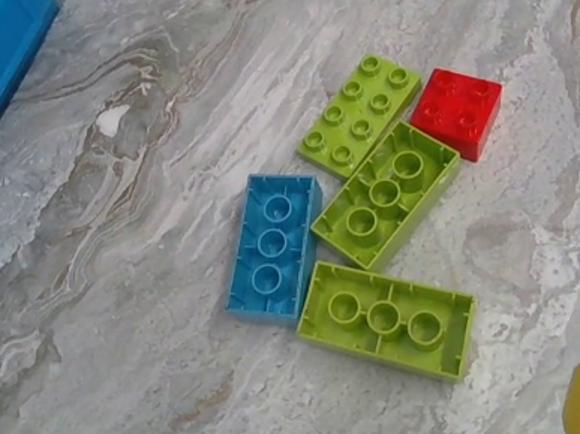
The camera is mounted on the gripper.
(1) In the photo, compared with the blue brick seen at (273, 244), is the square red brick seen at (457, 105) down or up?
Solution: Up
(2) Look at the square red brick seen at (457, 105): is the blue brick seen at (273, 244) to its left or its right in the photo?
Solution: Left
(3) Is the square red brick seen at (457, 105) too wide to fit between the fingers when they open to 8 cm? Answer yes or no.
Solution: No
